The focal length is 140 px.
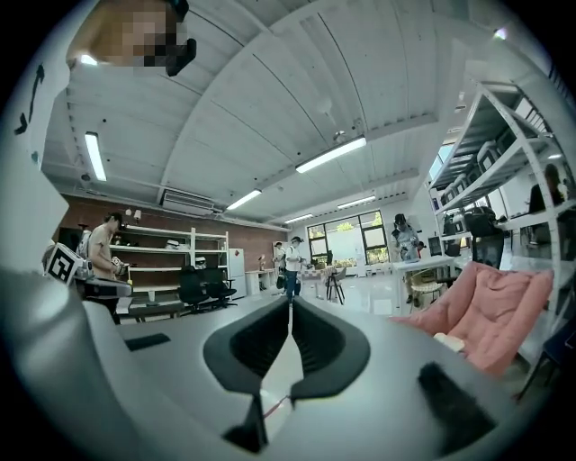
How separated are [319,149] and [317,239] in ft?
11.43

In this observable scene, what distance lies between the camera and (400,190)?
3849 mm

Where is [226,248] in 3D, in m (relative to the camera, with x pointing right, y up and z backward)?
(-1.873, -0.530, -3.619)

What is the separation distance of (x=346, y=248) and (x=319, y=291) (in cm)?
206.1

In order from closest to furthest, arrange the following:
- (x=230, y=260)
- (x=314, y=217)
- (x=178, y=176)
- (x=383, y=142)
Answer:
(x=383, y=142)
(x=178, y=176)
(x=230, y=260)
(x=314, y=217)

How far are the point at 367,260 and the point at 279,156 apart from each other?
14.768ft

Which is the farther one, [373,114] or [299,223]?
[299,223]

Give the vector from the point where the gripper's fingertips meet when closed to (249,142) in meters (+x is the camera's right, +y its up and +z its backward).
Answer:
(-0.670, 1.451, -1.788)

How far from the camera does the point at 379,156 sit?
237.5 cm

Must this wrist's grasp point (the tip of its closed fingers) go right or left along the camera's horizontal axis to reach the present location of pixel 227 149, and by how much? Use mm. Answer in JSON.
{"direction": "left", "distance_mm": 1076}

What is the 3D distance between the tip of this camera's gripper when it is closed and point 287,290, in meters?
2.90

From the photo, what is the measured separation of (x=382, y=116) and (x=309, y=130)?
3.793 ft

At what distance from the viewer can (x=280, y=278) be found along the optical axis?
112.12 inches

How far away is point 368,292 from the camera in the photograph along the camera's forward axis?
2.97m

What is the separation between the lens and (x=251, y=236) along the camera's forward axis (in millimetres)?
5124

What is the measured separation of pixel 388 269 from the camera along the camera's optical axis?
422.0cm

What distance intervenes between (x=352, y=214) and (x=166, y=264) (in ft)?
19.48

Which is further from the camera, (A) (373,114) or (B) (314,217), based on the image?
(B) (314,217)

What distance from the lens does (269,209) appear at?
479.6 centimetres

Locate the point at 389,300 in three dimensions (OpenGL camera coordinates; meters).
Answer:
(1.943, -1.403, -2.203)

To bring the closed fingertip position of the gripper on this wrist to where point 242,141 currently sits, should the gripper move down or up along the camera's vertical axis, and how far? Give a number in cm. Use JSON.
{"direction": "up", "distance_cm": 144.9}

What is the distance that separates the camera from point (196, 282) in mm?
2575

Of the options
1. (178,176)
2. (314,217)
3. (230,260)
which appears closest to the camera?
(178,176)

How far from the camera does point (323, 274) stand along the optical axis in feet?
8.18

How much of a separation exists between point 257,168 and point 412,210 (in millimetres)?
5135

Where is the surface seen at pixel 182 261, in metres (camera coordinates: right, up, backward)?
(-2.944, -0.837, -3.006)

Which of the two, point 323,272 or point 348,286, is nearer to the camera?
point 323,272
